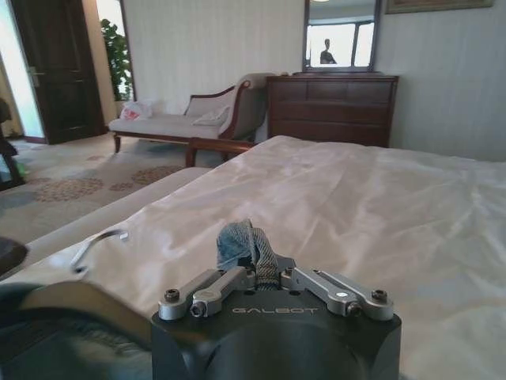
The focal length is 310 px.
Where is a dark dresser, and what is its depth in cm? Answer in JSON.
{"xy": [317, 107], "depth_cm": 287.3}
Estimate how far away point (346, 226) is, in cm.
71.3
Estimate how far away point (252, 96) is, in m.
3.075
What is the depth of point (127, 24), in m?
3.927
